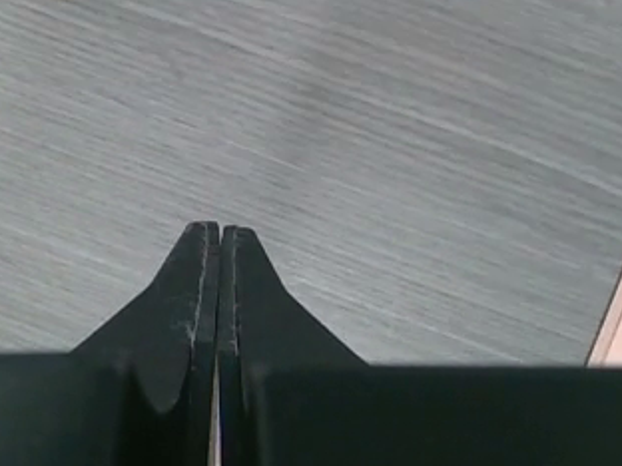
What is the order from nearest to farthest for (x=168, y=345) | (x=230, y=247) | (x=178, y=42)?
(x=168, y=345), (x=230, y=247), (x=178, y=42)

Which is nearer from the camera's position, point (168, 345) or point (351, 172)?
point (168, 345)

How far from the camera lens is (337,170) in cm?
26.0

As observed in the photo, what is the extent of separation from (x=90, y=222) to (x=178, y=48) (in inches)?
2.59

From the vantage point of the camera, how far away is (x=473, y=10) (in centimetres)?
25.3

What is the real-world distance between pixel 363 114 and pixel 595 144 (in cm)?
7.6

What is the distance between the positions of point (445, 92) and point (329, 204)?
5.3cm

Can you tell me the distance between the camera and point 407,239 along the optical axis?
26.6cm

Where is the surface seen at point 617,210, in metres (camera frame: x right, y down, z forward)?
(0.100, -0.008, 0.266)

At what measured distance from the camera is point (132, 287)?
26.5 centimetres

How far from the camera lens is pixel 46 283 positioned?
10.38 inches

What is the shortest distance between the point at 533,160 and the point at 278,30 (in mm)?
94

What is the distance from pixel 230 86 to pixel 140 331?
174 mm

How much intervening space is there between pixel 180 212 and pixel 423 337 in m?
0.092

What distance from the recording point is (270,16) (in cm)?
25.0

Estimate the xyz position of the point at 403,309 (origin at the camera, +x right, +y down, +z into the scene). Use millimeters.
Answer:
(30, 25, 270)

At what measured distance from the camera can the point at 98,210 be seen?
26.0 centimetres

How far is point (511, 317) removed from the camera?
272 millimetres

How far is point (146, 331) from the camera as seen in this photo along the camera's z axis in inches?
3.59

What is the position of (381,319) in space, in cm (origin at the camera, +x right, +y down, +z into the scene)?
(2.3, 2.8, 27.0)

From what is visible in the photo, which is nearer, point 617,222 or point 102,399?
point 102,399

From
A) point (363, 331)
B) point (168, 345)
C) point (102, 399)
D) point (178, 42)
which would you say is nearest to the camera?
point (102, 399)

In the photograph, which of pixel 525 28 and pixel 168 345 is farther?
pixel 525 28
